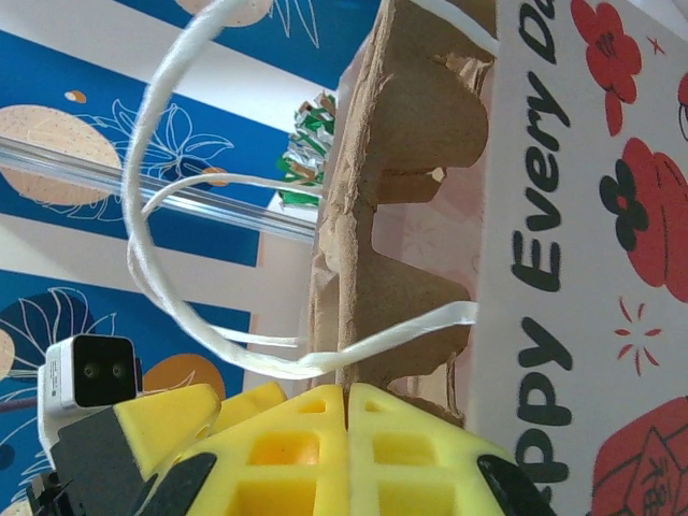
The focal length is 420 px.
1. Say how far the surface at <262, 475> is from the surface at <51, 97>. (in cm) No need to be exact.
About 88 cm apart.
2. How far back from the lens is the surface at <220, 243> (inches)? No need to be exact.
It's roughly 37 in from the lens.
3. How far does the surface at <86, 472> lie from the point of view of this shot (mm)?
That's 173 mm.
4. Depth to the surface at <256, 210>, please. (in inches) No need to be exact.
I'd say 39 in.
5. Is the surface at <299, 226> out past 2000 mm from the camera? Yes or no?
no
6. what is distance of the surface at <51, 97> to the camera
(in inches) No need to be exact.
It's roughly 28 in from the lens.
